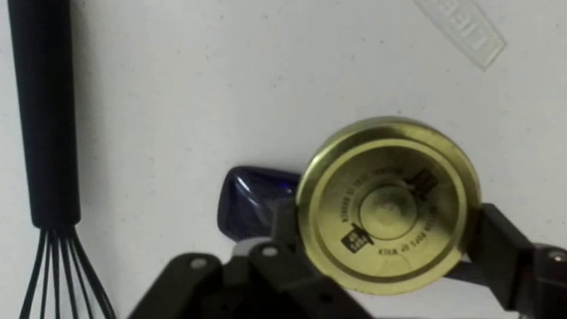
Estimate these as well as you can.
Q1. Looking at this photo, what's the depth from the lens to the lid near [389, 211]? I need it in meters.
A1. 0.160 meters

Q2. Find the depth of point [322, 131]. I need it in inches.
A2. 8.5 inches

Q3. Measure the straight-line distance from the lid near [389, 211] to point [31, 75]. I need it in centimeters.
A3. 16.7 centimeters

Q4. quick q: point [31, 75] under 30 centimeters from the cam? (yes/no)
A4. Yes

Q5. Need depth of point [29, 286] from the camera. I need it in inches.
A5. 9.7 inches

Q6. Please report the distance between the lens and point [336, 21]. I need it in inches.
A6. 7.9 inches

